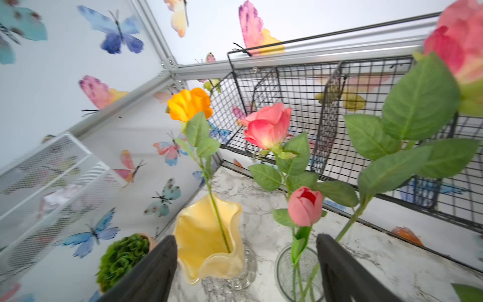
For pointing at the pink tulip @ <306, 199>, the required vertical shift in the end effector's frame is down.
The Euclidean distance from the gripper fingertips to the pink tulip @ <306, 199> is 10.9 centimeters.
